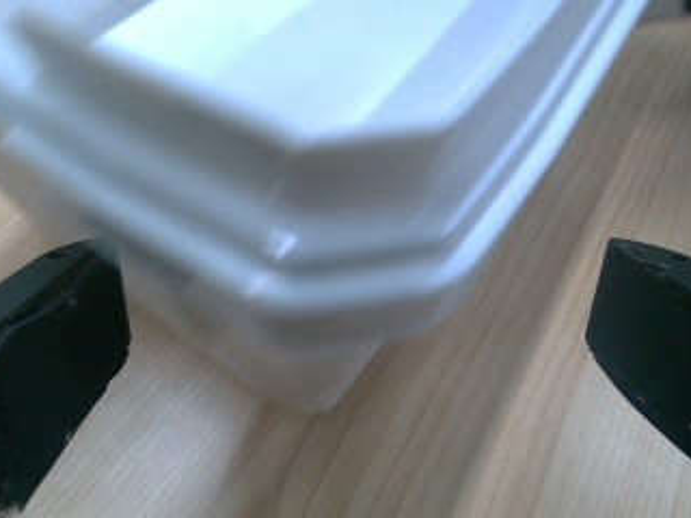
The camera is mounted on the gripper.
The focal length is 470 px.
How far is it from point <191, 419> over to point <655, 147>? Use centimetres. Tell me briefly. It comes to 25.3 centimeters.
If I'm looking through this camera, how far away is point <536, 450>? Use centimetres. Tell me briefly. Its depth is about 16.8 centimeters.
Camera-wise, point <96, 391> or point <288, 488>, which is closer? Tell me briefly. That would be point <96, 391>.
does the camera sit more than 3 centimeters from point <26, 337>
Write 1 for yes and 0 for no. 1
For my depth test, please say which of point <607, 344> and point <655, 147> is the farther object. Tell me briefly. Farther: point <655, 147>
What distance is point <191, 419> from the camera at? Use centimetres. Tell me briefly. That's 16.2 centimeters.
